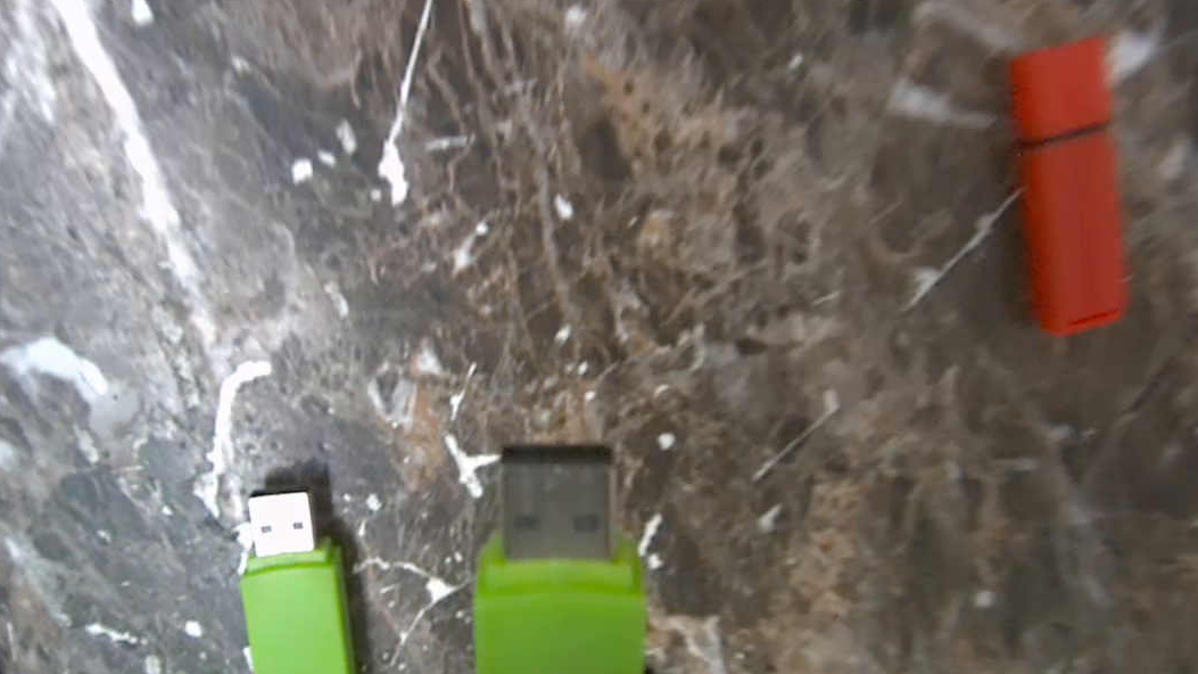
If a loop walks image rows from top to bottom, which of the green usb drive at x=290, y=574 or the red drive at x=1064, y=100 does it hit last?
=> The green usb drive.
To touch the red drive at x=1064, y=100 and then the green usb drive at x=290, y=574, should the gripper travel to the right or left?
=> Left.
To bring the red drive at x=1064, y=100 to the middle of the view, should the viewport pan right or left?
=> Right.
